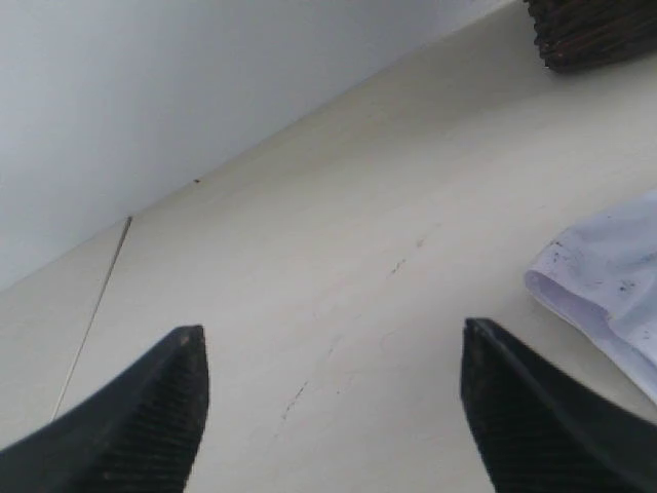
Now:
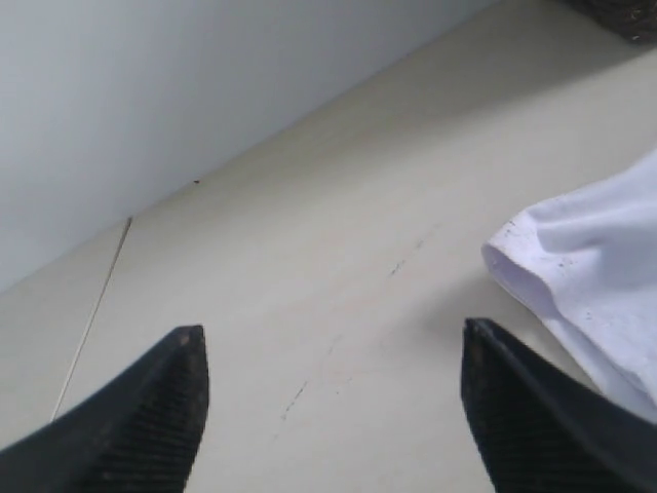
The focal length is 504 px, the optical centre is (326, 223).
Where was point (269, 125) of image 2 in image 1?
[269, 125]
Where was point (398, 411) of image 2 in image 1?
[399, 411]
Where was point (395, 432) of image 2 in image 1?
[396, 433]
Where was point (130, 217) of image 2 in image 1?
[130, 216]
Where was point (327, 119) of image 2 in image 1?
[328, 119]
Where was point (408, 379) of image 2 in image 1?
[409, 380]
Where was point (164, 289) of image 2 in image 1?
[164, 288]
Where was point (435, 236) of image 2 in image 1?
[436, 237]
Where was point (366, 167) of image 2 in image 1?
[367, 168]
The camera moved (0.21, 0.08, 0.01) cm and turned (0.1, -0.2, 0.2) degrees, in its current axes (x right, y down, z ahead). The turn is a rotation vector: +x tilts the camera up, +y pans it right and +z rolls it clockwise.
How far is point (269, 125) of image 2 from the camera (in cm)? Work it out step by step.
Same point in image 1: (269, 125)
Lens distortion: small
With the camera's turn undone = (269, 125) rotated by (-0.1, 0.2, -0.2) degrees = (270, 126)
Disparity in x = 270 − 269 = 1 px, too small to triangulate
Depth ≈ 67.2 cm
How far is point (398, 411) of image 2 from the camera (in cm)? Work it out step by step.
Same point in image 1: (399, 411)
Lens distortion: small
With the camera's turn undone = (399, 411) rotated by (-0.1, 0.2, -0.2) degrees = (402, 412)
Disparity in x = 402 − 398 = 4 px, too small to triangulate
Depth ≈ 29.1 cm
